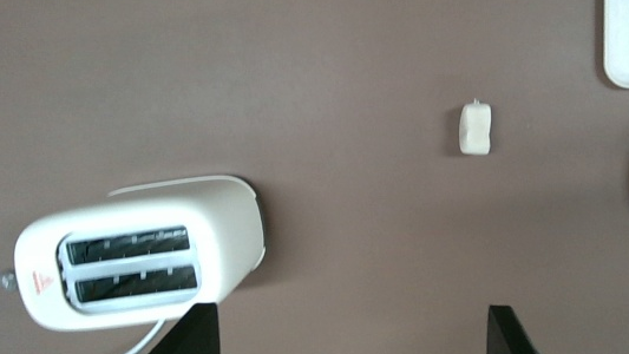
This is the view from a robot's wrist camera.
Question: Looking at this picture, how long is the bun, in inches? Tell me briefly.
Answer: About 2.7 inches, I think.

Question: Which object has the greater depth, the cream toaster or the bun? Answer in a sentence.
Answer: I think the bun.

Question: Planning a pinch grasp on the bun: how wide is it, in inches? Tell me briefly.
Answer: 1.6 inches

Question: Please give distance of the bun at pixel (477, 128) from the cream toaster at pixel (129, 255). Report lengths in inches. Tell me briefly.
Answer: Roughly 16.8 inches.

